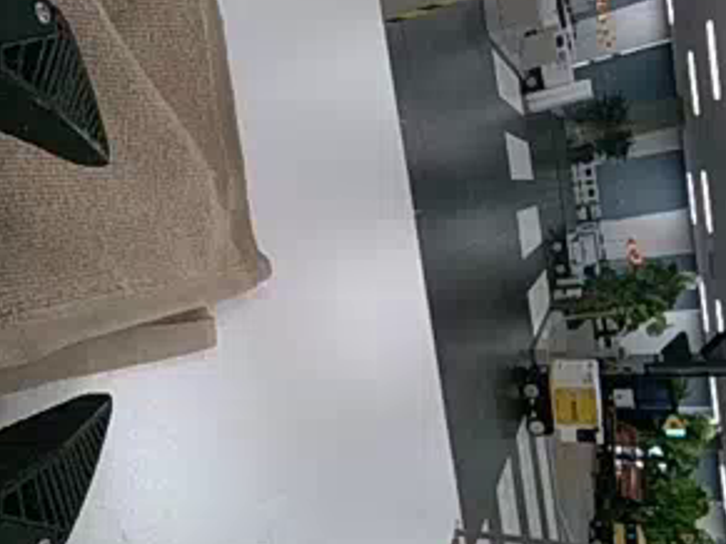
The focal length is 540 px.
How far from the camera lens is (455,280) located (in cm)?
402.2

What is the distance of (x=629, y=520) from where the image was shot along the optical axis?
889.3cm

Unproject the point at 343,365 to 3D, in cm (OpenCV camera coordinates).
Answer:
(-1.6, 6.9, 39.8)

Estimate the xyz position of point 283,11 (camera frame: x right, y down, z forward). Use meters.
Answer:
(-0.057, -0.184, 0.378)

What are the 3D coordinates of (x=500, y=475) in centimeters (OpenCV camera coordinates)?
(108.0, 162.0, 439.6)

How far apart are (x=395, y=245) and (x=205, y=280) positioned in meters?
0.277

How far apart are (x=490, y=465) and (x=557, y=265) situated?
18.473 ft

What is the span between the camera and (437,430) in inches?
21.67

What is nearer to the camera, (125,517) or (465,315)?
(125,517)

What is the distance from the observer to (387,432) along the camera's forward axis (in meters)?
0.449

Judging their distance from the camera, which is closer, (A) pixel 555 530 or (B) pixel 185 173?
(B) pixel 185 173

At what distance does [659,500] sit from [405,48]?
29.320 ft

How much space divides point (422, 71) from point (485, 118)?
1880 mm

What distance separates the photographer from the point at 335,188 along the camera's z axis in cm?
41.8

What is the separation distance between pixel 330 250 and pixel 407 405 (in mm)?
177

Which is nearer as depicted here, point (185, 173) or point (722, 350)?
point (185, 173)

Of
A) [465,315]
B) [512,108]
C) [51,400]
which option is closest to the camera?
[51,400]

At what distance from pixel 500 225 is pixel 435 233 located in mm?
2126

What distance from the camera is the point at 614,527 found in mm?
8636

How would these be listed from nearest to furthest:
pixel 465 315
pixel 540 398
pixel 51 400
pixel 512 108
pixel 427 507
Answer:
pixel 51 400 < pixel 427 507 < pixel 465 315 < pixel 540 398 < pixel 512 108

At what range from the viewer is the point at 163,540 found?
0.233 m

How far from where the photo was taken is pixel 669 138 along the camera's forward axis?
12.584 m

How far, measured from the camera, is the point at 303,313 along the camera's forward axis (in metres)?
0.358
